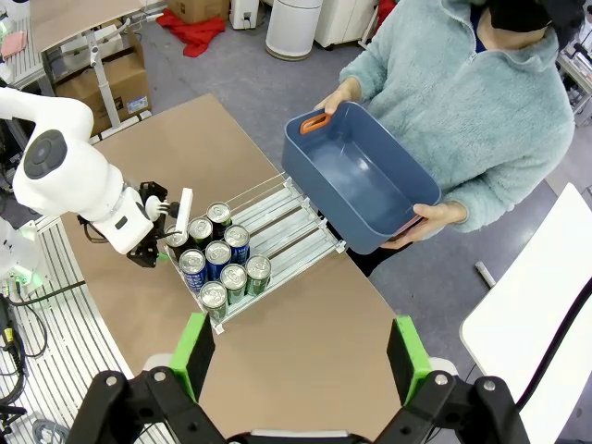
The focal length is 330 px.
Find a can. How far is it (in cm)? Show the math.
Pixel: (233, 277)
Edges: (222, 283), (245, 283)
Apparent size = 245 - 222 = 23 px
Real size ≈ 4.4 cm
Depth = focal length × real size / apparent size = 330 × 4.4 / 23 = 63.1 cm
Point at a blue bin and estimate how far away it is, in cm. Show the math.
Pixel: (364, 182)
Edges: (314, 204), (393, 137)
Apparent size = √((393 - 314)² + (204 - 137)²) = 104 px
Real size ≈ 20.6 cm
Depth = focal length × real size / apparent size = 330 × 20.6 / 104 = 65.4 cm
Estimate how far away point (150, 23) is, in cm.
260.0
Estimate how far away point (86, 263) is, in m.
0.714
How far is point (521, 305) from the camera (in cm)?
88.0
